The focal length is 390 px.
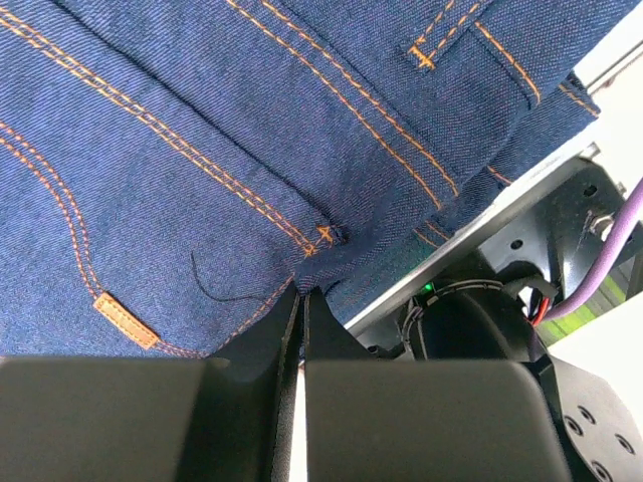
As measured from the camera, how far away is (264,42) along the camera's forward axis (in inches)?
5.01

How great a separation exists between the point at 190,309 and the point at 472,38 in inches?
5.80

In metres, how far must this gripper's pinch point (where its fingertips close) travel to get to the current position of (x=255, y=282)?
0.026

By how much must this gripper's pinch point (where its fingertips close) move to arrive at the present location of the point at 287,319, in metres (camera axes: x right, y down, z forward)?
(-0.003, 0.003, -0.043)

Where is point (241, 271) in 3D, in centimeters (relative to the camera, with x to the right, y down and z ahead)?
(-3.3, 1.0, 16.1)

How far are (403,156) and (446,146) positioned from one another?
15mm

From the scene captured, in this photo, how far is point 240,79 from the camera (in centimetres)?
13.1

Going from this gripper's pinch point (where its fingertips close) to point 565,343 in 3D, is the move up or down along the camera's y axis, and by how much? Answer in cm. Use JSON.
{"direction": "down", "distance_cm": 4.5}

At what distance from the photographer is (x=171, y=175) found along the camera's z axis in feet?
0.478

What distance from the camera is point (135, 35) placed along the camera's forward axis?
12.5cm

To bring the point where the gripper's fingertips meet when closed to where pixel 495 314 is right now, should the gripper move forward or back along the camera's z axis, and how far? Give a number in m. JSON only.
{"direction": "forward", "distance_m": 0.031}

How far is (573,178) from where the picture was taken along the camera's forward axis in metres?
0.182

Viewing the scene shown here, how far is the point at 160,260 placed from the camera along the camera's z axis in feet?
0.523

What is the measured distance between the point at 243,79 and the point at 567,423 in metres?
0.146

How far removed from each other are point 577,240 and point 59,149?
9.32 inches

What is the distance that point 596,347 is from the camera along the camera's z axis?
9.71 inches

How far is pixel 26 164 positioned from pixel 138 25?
0.066 metres

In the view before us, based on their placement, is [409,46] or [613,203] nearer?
[409,46]

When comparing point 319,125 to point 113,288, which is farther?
point 113,288

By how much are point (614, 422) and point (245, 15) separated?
0.583 ft

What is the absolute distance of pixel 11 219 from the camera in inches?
5.93

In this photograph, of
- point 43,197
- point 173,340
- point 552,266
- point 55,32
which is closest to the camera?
point 55,32

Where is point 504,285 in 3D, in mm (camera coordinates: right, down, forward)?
(97, 20, 207)

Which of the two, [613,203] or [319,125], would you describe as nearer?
[319,125]

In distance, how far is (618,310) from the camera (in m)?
0.232

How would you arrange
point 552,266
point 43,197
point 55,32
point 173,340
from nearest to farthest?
point 55,32 < point 43,197 < point 173,340 < point 552,266

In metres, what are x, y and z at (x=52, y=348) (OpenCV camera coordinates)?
(-0.121, 0.046, 0.175)
